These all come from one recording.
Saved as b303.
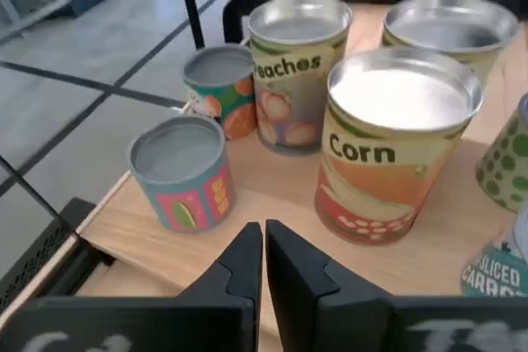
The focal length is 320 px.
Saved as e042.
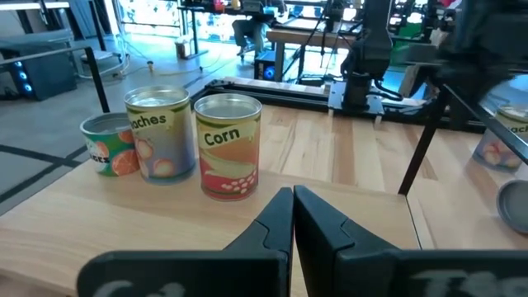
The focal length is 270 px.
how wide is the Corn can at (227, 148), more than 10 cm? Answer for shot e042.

no

